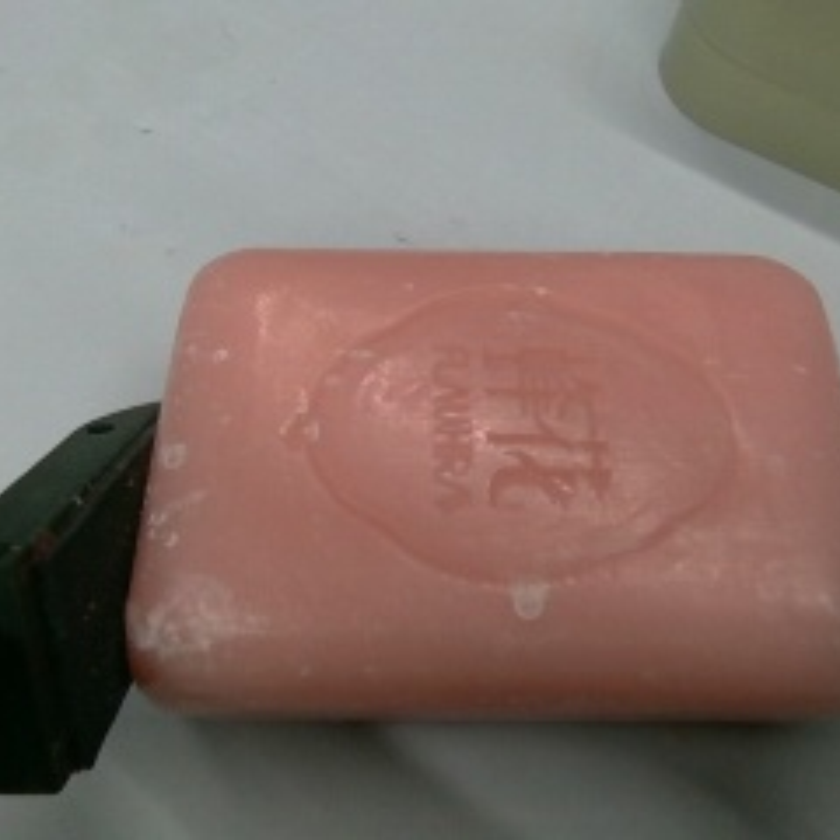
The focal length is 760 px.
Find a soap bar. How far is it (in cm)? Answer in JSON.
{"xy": [512, 505], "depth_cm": 7.0}
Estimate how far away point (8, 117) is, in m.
0.141
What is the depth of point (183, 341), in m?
0.082
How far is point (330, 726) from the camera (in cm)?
9.3
